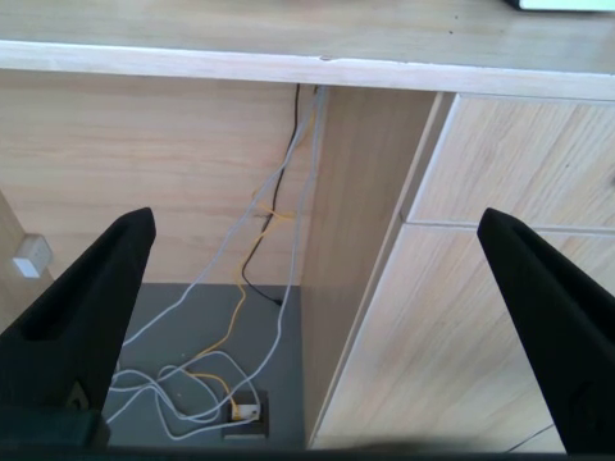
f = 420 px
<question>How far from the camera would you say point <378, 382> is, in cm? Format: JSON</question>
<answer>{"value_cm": 67.4}</answer>
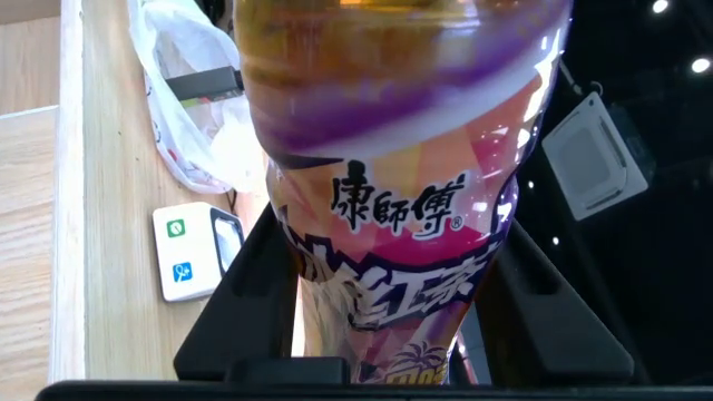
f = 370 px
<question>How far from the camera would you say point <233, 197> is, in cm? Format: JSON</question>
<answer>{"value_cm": 74.4}</answer>
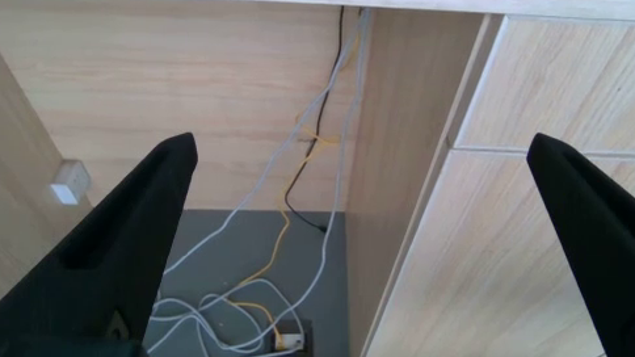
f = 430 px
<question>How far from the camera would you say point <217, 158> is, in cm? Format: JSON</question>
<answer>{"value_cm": 118.4}</answer>
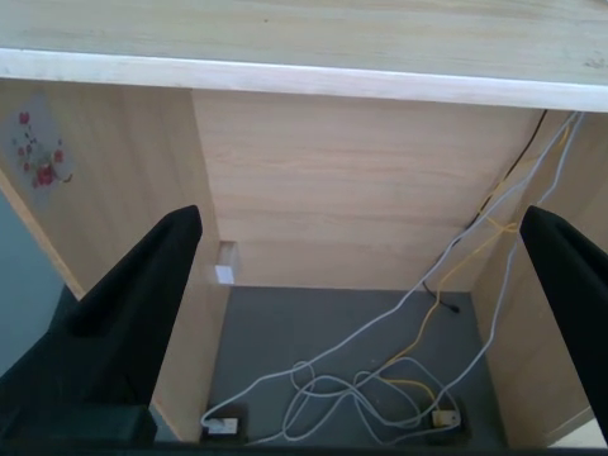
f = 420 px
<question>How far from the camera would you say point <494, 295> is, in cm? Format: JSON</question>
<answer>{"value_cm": 114.6}</answer>
